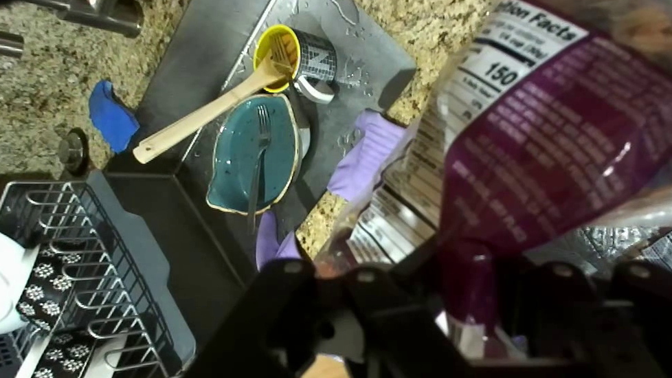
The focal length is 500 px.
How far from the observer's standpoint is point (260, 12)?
0.849 m

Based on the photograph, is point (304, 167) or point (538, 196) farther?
point (304, 167)

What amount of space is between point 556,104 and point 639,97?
0.069 feet

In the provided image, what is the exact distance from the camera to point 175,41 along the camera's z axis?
79.4 cm

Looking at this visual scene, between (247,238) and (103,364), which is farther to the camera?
(247,238)

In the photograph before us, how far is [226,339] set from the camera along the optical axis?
10.1cm

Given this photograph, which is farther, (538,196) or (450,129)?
(450,129)

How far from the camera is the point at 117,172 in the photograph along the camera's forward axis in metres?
0.921

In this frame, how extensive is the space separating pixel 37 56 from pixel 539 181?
2.936ft

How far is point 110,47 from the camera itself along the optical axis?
2.844 ft

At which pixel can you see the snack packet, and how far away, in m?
[544, 134], 0.137 m

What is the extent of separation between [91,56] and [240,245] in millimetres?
403

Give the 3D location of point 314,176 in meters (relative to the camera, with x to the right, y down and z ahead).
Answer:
(-0.033, -0.020, 0.794)

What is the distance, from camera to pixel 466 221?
0.141m

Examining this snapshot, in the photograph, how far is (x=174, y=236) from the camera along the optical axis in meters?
0.867

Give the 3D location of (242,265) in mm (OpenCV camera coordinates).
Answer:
(-164, 135, 897)

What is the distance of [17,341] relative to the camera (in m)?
0.976
